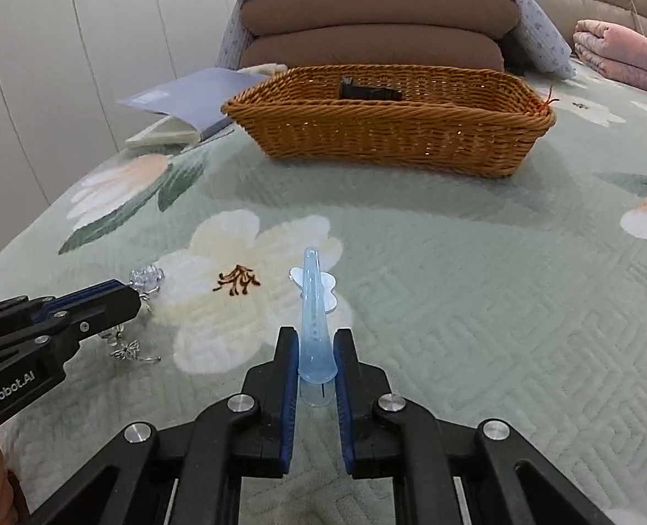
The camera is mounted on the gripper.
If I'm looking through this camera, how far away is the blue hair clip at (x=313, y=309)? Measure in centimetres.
~13.6 cm
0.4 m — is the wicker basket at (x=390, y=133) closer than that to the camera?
yes
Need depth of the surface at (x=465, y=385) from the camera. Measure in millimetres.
~130 mm
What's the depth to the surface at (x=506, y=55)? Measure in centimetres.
~63.7 cm
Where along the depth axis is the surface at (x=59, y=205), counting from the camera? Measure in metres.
~0.343 m
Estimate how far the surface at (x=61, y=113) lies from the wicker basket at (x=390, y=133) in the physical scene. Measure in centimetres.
~114.9 cm
